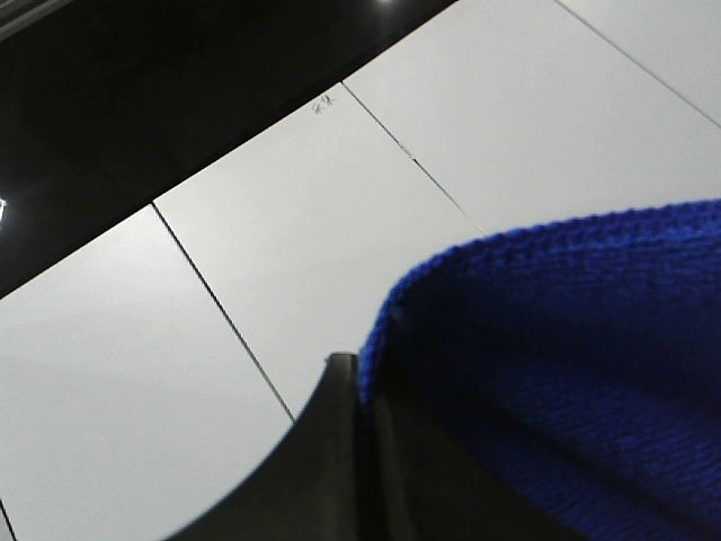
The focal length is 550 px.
Query: Compute the depth of the spot at pixel 414,250 in camera coordinates.
Options: 1209 millimeters | 835 millimeters
Result: 835 millimeters
Query: What's the depth of the spot at pixel 58,401 in this frame?
Options: 336 millimeters | 223 millimeters | 507 millimeters | 765 millimeters
Result: 765 millimeters
Query: What's the distance from my viewpoint to the spot at pixel 652,130?
Options: 1536 millimeters | 2684 millimeters | 503 millimeters | 879 millimeters
Result: 879 millimeters
Query: How far is the spot at pixel 73,307 from where the picture was taken?
Options: 1698 millimeters | 399 millimeters | 193 millimeters | 823 millimeters
Result: 823 millimeters
